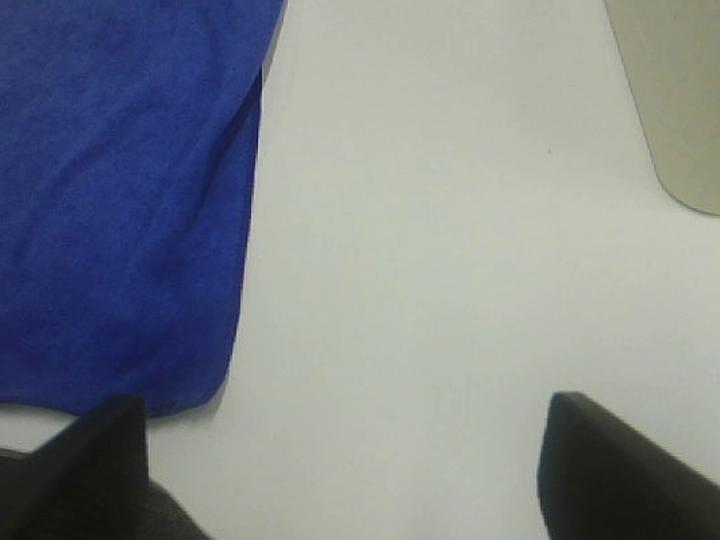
<question>What's the distance from my viewpoint to point (505, 196)?</question>
<answer>Maybe 16.6 inches.</answer>
<question>What's the distance from my viewpoint to point (513, 89)?</question>
<answer>Maybe 18.5 inches.</answer>
<question>What's the distance from my viewpoint to point (439, 116)?</question>
<answer>Maybe 17.8 inches.</answer>
